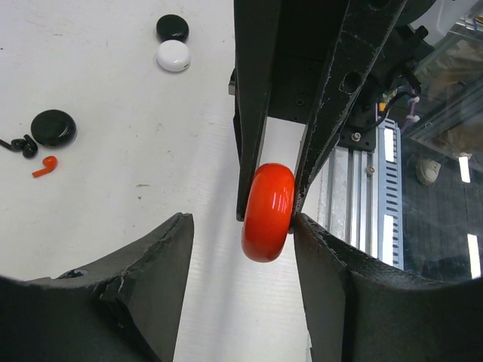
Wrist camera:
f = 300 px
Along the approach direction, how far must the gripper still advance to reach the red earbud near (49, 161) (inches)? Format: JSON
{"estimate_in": 6.3}
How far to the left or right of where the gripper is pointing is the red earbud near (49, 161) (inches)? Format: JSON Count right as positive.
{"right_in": -9.2}
